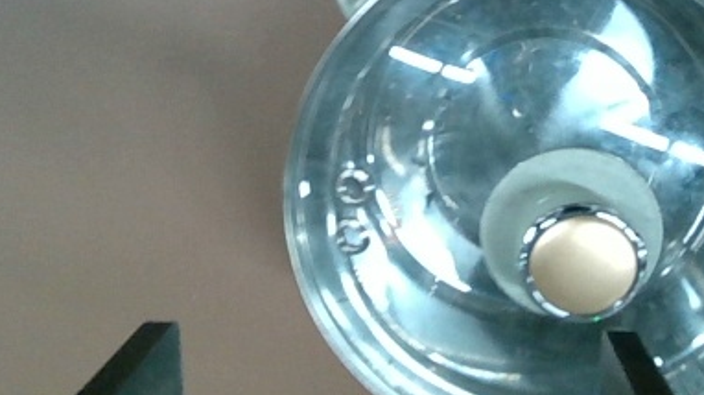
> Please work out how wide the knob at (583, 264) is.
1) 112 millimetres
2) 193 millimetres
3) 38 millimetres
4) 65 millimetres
3
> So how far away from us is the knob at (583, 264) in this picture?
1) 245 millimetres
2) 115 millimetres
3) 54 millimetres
1
